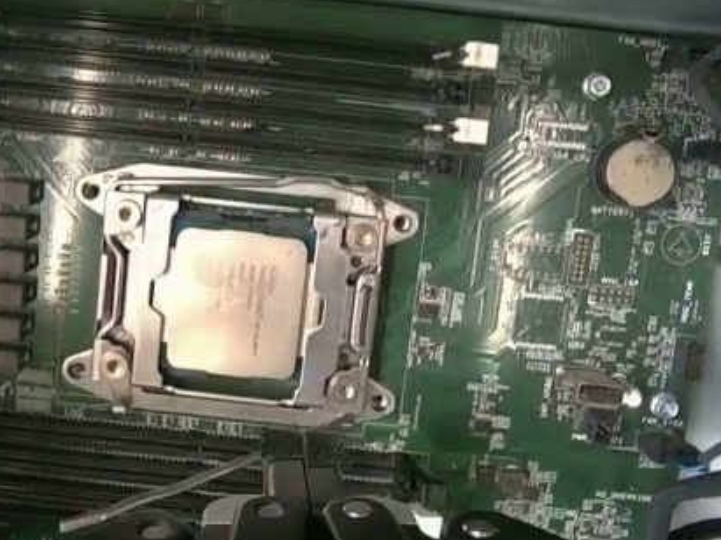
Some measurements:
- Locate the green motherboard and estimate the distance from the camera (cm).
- (542, 276), 21.2 cm
